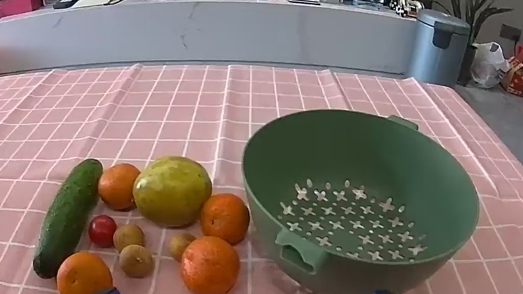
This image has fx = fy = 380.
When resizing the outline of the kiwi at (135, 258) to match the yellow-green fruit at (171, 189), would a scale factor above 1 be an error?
No
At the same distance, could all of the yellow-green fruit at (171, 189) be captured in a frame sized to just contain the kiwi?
No
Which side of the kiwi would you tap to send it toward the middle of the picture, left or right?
Left
